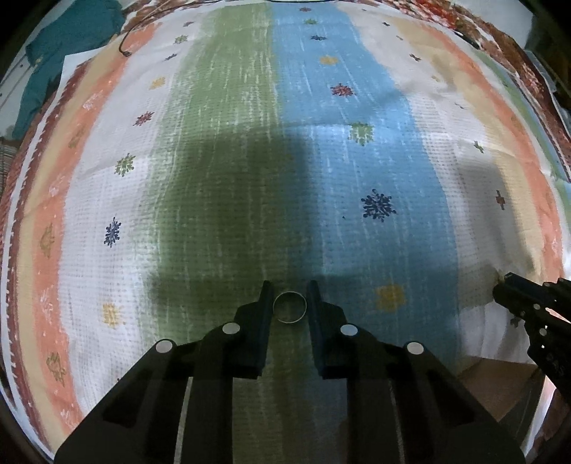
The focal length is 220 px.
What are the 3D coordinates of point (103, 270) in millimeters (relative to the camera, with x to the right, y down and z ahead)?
(-137, 26, 117)

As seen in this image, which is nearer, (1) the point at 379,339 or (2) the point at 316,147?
(1) the point at 379,339

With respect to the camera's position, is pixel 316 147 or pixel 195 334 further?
pixel 316 147

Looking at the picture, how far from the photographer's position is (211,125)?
0.15 meters

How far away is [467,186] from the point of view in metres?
0.14

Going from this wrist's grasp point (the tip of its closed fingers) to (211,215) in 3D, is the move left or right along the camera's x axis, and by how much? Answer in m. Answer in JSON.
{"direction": "left", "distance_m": 0.048}

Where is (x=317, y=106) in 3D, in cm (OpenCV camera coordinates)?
(2.3, -10.5, 15.5)

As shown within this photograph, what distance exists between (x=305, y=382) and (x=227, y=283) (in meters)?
0.07

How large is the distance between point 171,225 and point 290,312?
3.61 inches

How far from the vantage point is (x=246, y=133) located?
0.15 m

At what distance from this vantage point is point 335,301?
121 millimetres

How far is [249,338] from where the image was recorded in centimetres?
7.3

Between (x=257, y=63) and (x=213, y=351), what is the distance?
0.24m

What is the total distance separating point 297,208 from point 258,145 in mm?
55

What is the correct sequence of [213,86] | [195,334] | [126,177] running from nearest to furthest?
[195,334]
[126,177]
[213,86]

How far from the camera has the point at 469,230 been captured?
12.9cm

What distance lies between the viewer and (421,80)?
0.17 metres

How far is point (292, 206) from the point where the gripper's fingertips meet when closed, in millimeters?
53

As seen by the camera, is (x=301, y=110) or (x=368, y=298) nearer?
(x=368, y=298)

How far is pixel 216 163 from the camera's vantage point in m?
0.14

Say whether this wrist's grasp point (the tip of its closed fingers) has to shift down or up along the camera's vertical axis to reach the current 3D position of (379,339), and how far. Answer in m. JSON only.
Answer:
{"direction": "down", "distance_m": 0.029}

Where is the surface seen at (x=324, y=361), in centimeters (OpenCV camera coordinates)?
(1.2, 4.2, 6.4)

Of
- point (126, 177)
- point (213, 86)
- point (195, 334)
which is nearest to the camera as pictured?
point (195, 334)

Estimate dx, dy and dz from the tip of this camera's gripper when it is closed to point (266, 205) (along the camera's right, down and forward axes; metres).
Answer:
(-0.014, -0.053, 0.002)

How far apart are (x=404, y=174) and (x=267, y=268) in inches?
4.60

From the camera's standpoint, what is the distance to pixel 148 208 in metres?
0.13
